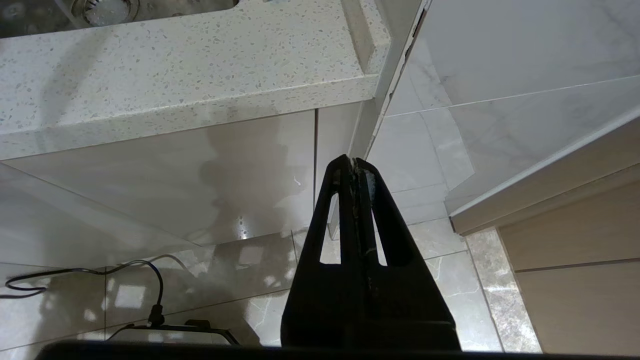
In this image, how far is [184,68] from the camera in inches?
10.83

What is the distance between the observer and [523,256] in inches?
34.34

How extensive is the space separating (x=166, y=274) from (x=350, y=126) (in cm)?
84.8

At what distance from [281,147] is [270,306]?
0.699 meters

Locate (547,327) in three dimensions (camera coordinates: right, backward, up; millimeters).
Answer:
(622, -881, -403)

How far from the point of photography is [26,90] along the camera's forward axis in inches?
10.53

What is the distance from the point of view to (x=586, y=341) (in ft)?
2.519

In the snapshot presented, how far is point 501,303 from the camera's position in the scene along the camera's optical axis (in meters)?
0.939

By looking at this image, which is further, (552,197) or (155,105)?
(552,197)

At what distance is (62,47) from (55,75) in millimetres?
30

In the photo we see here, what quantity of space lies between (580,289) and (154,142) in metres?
0.911

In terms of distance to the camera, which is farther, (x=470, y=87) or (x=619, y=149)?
(x=619, y=149)

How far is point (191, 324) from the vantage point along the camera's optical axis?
0.957 metres

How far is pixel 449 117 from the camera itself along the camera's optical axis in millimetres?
352

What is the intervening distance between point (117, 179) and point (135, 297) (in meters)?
0.742

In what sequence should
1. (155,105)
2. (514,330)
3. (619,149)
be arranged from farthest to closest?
(514,330) > (619,149) > (155,105)

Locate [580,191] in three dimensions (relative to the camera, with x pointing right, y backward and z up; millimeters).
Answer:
(472, -582, -18)

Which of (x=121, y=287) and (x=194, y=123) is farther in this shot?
(x=121, y=287)

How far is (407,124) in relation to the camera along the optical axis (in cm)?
34.4

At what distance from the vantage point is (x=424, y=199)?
72.8 centimetres

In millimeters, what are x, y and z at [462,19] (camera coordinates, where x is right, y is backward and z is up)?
(92, -210, 107)

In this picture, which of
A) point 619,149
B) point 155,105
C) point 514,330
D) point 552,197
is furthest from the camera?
point 514,330

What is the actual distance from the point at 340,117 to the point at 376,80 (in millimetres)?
85
